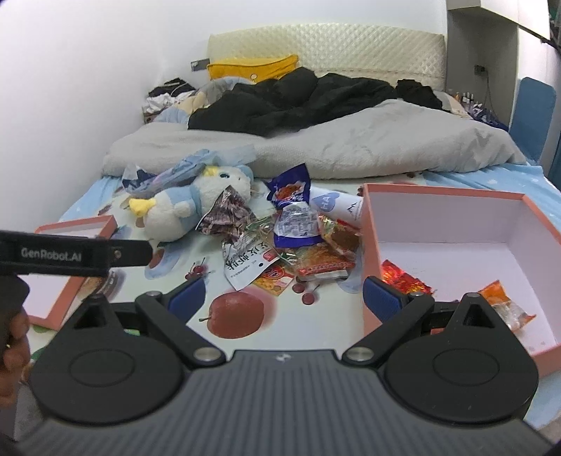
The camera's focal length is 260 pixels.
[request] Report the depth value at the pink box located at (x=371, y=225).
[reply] 0.31 m
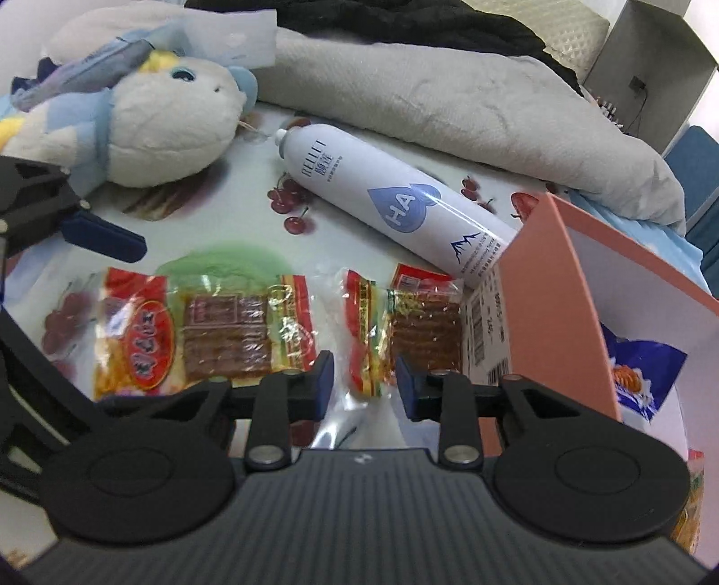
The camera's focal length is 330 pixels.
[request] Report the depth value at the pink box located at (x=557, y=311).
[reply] 0.13 m
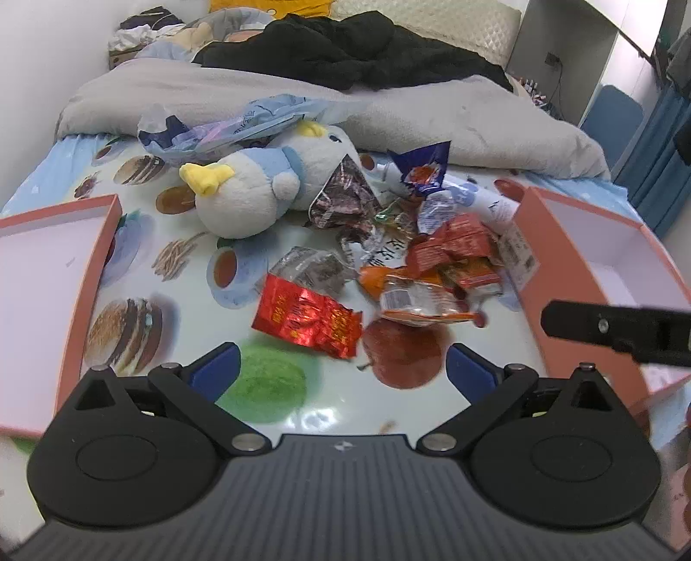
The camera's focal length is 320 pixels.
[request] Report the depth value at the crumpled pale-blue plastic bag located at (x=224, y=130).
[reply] 0.34 m
